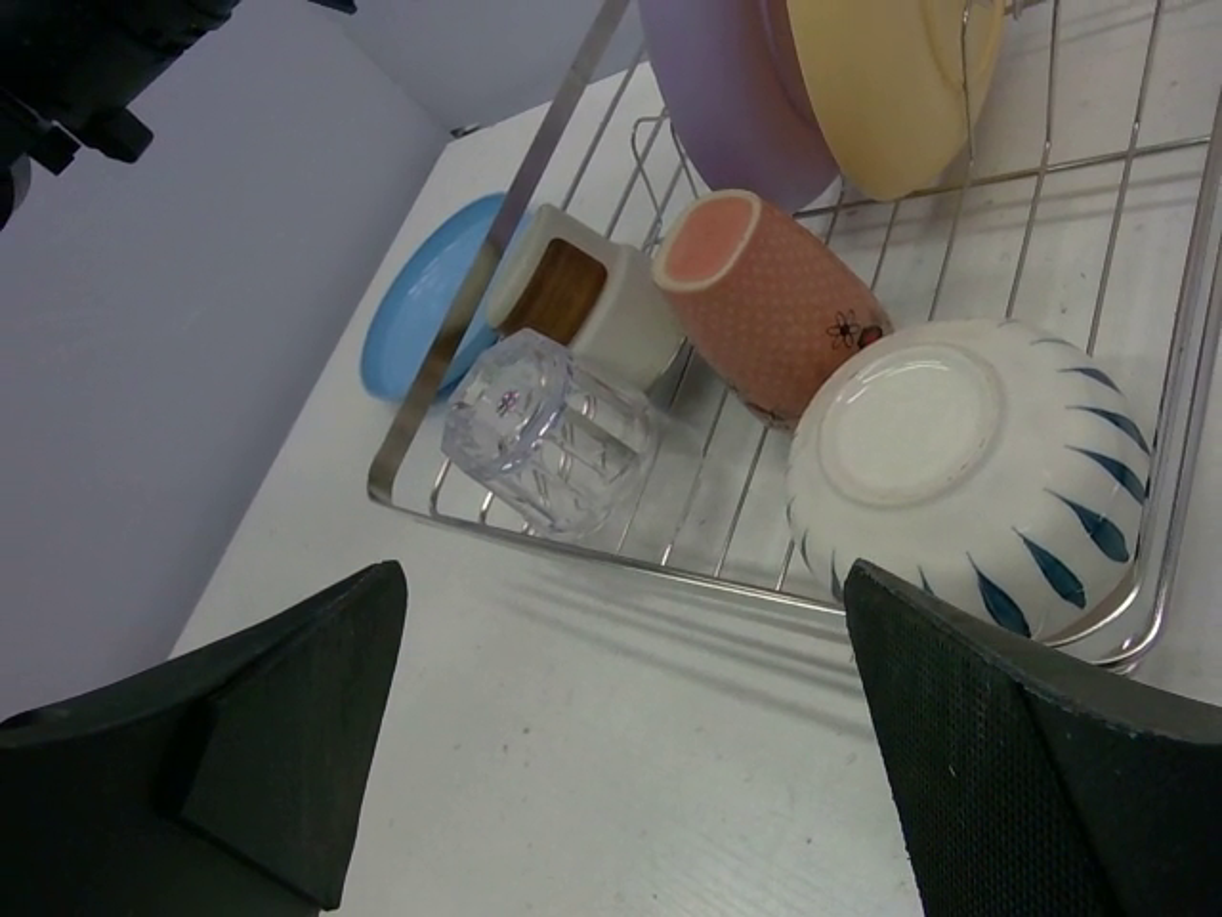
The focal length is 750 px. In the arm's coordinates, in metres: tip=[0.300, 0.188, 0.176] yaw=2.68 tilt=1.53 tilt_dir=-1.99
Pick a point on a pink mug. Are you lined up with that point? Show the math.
Pink mug: at (770, 306)
Spot straight below the gripper: (923, 748)
Error right in the picture ≈ 0.013 m (measured in the arm's xy plane; from this camera angle, the point appears left of the landing spot)
Error up in the picture ≈ 0.123 m
Picture right, in the arm's axes = (cos(yaw), sin(yaw)) = (cos(2.68), sin(2.68)) = (-0.895, 0.445)
Picture up, in the arm's axes = (-sin(yaw), cos(yaw)) = (-0.445, -0.895)
Move = error right * picture right + error up * picture up = 0.013 * (-0.895, 0.445) + 0.123 * (-0.445, -0.895) = (-0.066, -0.104) m
Target = tip + move = (0.300, 0.188) + (-0.066, -0.104) = (0.234, 0.084) m
Distance to move = sqrt((-0.066)^2 + (-0.104)^2) = 0.123 m
Lined up (within 0.02 m)? 0.123 >= 0.02, so no
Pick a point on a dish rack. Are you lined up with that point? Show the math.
Dish rack: at (1058, 234)
Spot straight below the gripper: (923, 748)
Error right in the picture ≈ 0.104 m
Error up in the picture ≈ 0.187 m
Picture right, in the arm's axes = (cos(yaw), sin(yaw)) = (cos(2.68), sin(2.68)) = (-0.895, 0.445)
Picture up, in the arm's axes = (-sin(yaw), cos(yaw)) = (-0.445, -0.895)
Move = error right * picture right + error up * picture up = 0.104 * (-0.895, 0.445) + 0.187 * (-0.445, -0.895) = (-0.176, -0.121) m
Target = tip + move = (0.300, 0.188) + (-0.176, -0.121) = (0.124, 0.067) m
Distance to move = sqrt((-0.176)^2 + (-0.121)^2) = 0.214 m
Lined up (within 0.02 m)? 0.214 >= 0.02, so no
